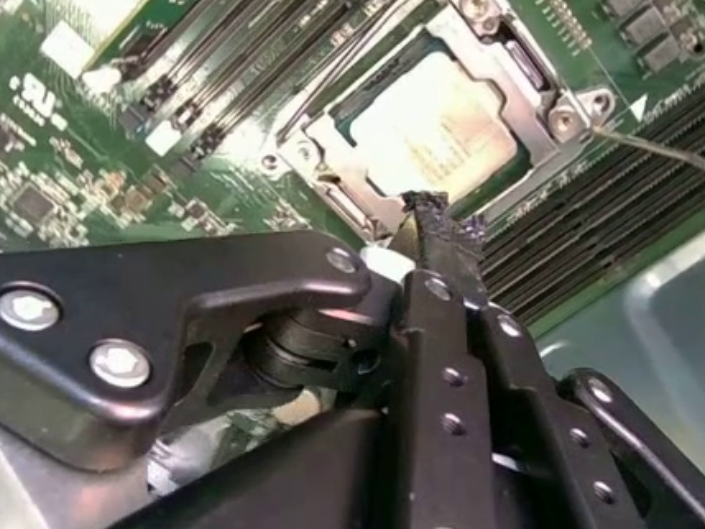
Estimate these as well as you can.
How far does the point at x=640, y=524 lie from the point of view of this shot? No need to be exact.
78 mm

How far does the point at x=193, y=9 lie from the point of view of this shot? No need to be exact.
194 mm

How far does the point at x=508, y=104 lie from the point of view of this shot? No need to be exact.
201 mm

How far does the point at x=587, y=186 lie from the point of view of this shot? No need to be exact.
218 mm

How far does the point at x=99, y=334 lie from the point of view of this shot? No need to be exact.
74 mm

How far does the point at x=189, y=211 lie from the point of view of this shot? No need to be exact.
232 mm

